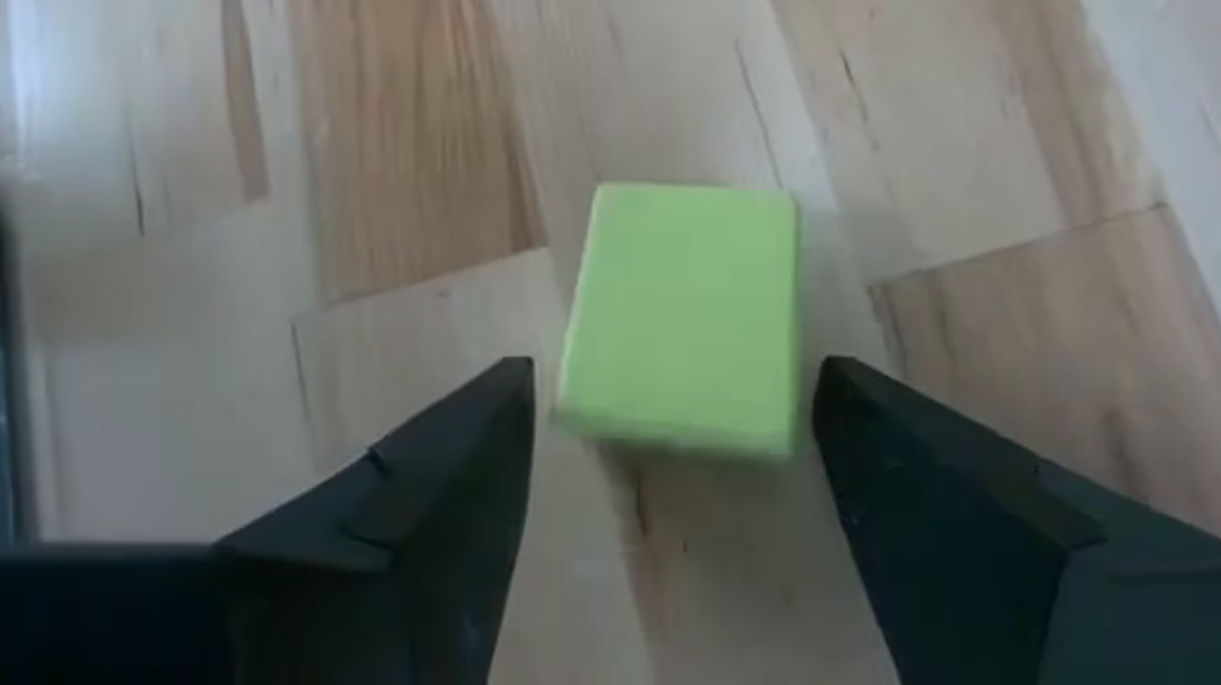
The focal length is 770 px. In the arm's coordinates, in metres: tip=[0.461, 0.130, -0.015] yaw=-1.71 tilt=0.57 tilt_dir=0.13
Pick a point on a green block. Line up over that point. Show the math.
Green block: pixel (681, 319)
Where the gripper would land: (693, 398)
Gap right in the picture ~ 0.000 m
Gap up in the picture ~ 0.009 m
Picture right, in the arm's axes = (cos(yaw), sin(yaw)) = (cos(-1.71), sin(-1.71)) = (-0.139, -0.990)
Picture up, in the arm's axes = (-sin(yaw), cos(yaw)) = (0.990, -0.139)
Move = gap right * picture right + gap up * picture up = 0.000 * (-0.139, -0.990) + 0.009 * (0.990, -0.139) = (0.009, -0.001) m
Goal = tip + move = (0.461, 0.130) + (0.009, -0.001) = (0.470, 0.129) m
Distance to move = sqrt(0.009**2 + (-0.001)**2) = 0.009 m
Lined up to begin with (within 0.02 m)? 0.009 < 0.02, so yes
